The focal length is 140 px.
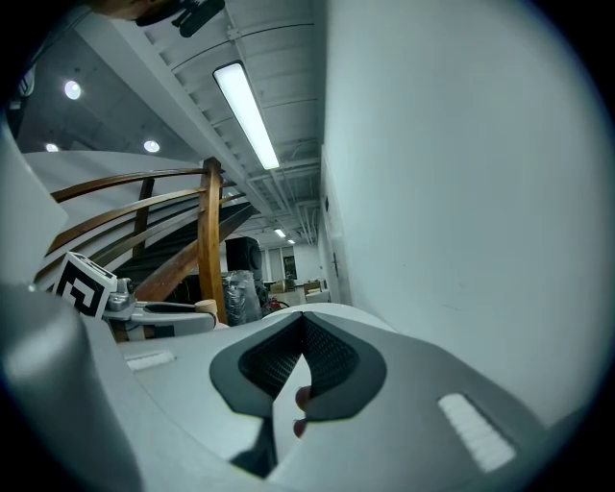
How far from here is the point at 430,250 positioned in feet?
0.871

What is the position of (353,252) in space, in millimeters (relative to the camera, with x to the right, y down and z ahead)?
(311, 51, 936)

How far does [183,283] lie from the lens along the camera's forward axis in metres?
1.403

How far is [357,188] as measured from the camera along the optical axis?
65.5 cm

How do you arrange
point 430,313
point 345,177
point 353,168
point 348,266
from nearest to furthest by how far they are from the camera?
point 430,313, point 353,168, point 345,177, point 348,266

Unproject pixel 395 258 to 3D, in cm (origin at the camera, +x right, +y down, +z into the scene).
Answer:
(28.9, 4.4, 42.9)

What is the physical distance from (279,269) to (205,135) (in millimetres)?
3679

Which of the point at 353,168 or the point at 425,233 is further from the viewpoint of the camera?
the point at 353,168

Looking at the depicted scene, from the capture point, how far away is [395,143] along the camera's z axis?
303 mm

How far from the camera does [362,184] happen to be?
0.591 m

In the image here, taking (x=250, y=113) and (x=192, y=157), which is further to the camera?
(x=192, y=157)

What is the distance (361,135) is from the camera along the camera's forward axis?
468 mm

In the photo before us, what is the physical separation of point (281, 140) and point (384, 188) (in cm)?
161.5

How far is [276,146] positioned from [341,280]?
1802 millimetres

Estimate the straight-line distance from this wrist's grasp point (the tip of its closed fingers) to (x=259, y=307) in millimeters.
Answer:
2091

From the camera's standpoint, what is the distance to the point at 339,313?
725mm

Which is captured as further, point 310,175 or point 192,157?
point 192,157

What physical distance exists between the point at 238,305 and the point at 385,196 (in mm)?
1710

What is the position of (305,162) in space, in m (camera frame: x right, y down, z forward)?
(-0.013, -0.995, 1.636)

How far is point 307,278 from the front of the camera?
418.0cm

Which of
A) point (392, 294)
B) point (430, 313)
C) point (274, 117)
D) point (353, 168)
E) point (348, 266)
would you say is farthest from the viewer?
point (274, 117)

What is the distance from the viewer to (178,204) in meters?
2.119

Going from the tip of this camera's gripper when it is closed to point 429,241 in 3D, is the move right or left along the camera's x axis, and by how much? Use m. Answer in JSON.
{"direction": "right", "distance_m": 0.282}

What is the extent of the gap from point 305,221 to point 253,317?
2480 mm

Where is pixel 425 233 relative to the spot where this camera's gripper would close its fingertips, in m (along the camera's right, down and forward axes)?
(0.279, -0.077, 0.172)

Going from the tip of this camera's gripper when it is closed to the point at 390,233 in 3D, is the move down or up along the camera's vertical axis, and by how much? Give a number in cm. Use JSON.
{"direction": "up", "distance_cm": 9.1}

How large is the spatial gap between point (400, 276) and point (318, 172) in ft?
6.054
